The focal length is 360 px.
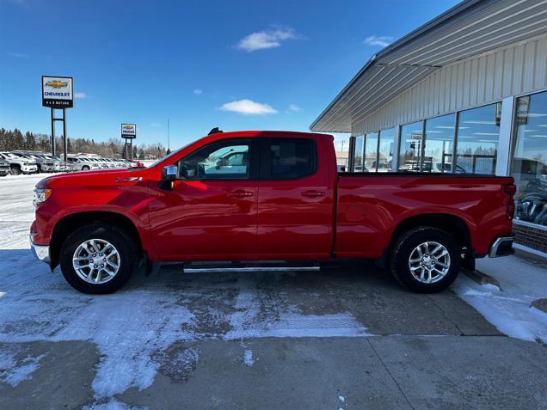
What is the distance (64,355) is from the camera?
3015mm

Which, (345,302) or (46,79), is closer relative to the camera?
(345,302)

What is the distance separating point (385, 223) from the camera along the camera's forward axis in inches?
169

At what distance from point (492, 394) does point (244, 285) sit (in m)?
2.85

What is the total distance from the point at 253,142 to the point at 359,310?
2264 mm

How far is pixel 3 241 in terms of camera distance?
670cm

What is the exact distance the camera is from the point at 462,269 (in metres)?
5.31

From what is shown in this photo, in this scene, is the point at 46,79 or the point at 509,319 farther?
the point at 46,79

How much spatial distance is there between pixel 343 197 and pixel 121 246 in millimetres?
2600

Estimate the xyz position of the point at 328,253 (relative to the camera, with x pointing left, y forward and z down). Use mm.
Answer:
(-671, 4376, 582)

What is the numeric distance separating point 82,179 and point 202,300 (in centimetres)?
193

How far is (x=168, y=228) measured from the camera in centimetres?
410

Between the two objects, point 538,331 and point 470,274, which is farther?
point 470,274

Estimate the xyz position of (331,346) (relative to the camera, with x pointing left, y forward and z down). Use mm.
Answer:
(-516, 3214, 1260)

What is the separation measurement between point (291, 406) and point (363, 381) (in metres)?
0.63

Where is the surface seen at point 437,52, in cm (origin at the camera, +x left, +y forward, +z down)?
(-348, 767, -323)

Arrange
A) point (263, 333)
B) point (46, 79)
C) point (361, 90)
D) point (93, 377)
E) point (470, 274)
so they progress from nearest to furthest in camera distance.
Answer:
1. point (93, 377)
2. point (263, 333)
3. point (470, 274)
4. point (361, 90)
5. point (46, 79)

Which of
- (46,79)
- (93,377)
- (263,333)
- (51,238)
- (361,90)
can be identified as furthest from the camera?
(46,79)

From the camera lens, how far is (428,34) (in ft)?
20.0

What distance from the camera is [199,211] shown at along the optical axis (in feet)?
13.4

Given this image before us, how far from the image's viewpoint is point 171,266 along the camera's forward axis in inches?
169

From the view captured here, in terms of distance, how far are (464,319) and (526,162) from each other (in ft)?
15.2

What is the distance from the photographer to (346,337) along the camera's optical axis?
3.39 metres
